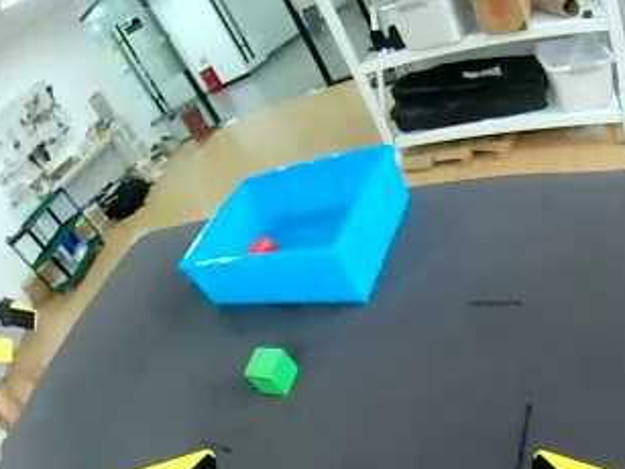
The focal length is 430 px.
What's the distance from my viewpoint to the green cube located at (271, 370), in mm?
351

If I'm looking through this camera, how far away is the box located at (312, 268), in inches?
15.1

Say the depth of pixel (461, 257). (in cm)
38.2

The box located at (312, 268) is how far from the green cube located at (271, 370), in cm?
9.6

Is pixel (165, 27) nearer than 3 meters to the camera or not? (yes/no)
No.

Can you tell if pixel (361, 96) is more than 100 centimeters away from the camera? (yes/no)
Yes.

